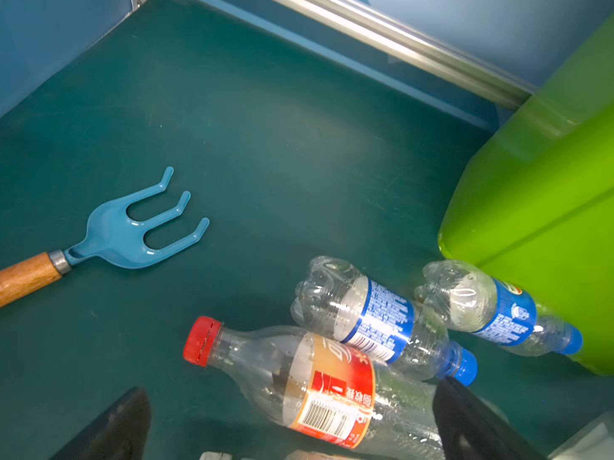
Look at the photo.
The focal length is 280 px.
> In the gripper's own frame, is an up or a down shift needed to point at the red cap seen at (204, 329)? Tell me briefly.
Move the gripper down.
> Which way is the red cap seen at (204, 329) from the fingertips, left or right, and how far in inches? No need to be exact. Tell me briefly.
It comes to 2 in left.
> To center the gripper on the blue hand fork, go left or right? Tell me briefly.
Left.
